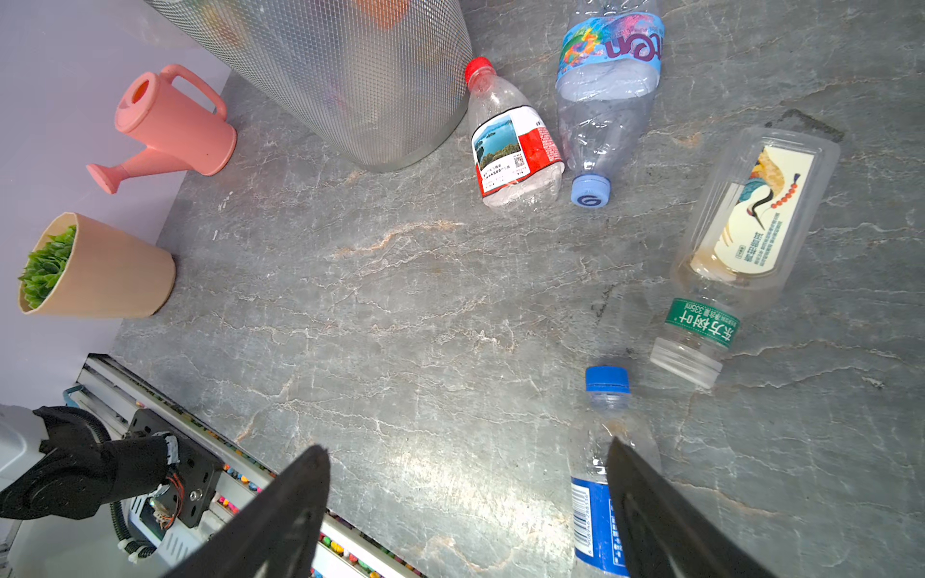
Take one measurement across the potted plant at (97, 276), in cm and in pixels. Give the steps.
Actual size ≈ 12.6 cm
Edge pixels: (95, 317), (100, 222)
Size in pixels = √((100 − 95)² + (317 − 222)²) = 95 px
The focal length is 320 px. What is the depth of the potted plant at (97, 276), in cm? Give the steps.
Depth = focal length × actual size ÷ size in pixels = 320 × 12.6 ÷ 95 = 42.4 cm
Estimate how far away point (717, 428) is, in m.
0.232
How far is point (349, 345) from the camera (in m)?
0.367
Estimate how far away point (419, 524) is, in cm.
29.0
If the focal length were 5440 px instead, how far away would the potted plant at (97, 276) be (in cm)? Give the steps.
Depth = focal length × actual size ÷ size in pixels = 5440 × 12.6 ÷ 95 = 721.5 cm
